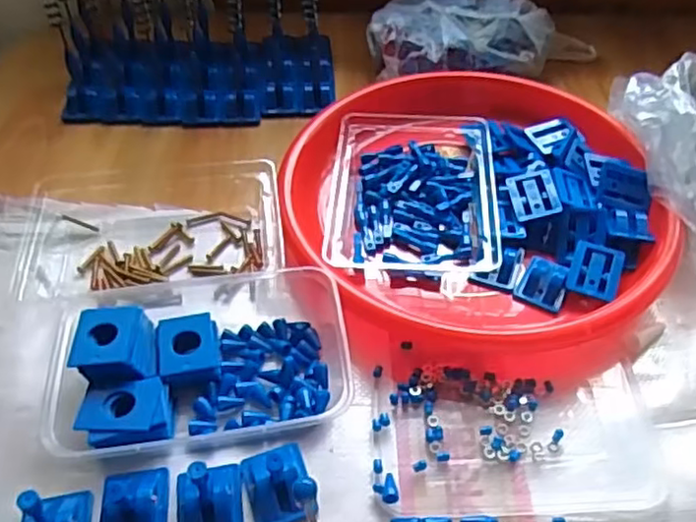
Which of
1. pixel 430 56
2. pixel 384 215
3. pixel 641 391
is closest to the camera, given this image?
pixel 641 391

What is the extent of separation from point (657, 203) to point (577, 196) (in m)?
0.060

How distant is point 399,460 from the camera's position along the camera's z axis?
1.283 ft

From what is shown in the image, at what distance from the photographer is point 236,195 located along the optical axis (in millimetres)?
550

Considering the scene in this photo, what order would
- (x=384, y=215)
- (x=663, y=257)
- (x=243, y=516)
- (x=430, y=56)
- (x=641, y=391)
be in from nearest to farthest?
1. (x=243, y=516)
2. (x=641, y=391)
3. (x=663, y=257)
4. (x=384, y=215)
5. (x=430, y=56)

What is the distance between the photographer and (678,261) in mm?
456

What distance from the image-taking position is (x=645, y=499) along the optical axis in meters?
0.367

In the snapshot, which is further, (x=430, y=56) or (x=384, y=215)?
(x=430, y=56)

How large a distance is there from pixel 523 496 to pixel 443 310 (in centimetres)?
14.3

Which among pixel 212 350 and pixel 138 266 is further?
pixel 138 266

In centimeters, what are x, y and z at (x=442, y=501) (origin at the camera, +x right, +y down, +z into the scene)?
(5.3, 13.5, 37.2)

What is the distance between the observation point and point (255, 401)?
0.421m

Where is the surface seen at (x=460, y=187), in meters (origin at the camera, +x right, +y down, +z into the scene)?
(0.090, -0.059, 0.530)

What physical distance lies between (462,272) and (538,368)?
90mm

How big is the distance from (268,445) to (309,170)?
21.6 centimetres

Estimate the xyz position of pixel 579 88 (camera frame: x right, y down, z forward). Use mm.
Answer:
(236, -176, 660)

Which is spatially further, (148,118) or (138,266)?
(148,118)

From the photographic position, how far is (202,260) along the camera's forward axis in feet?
1.663

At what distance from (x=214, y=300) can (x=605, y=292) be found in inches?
10.76

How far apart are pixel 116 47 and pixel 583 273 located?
0.471 m

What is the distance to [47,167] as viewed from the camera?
593 mm

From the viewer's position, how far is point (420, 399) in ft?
1.356

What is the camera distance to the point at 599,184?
51.0 cm
